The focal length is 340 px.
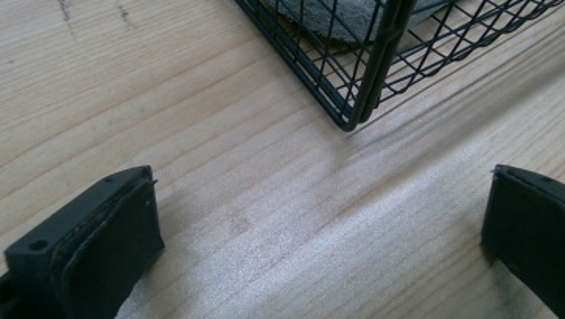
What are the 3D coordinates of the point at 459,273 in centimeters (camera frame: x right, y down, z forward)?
(4.9, 3.2, 9.3)

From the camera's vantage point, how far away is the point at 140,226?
0.08m

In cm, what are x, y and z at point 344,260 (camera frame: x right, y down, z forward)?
(1.8, 2.9, 9.5)

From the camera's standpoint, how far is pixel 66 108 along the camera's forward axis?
0.389ft

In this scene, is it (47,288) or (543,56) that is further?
(543,56)

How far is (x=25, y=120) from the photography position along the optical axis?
11.6 centimetres

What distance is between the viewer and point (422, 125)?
0.377 ft

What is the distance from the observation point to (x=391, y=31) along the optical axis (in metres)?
0.07

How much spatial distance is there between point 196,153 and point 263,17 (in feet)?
0.21

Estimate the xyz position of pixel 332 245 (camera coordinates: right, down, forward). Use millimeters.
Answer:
(14, 25, 97)

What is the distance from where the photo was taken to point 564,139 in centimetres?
11.2

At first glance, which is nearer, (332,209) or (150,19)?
(332,209)

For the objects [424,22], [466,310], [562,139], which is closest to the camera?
[466,310]

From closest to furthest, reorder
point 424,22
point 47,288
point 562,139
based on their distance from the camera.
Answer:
point 47,288 → point 562,139 → point 424,22

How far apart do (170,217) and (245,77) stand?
5.7cm

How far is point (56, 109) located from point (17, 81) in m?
0.02

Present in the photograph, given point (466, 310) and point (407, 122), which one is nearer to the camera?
point (466, 310)

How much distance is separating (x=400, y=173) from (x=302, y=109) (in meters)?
0.04

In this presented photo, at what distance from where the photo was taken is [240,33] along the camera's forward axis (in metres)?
0.14

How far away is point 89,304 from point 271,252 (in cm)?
4.7

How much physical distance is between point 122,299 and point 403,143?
0.09 meters

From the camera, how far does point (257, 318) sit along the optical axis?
89 mm

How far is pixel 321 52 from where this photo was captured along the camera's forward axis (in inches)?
5.05
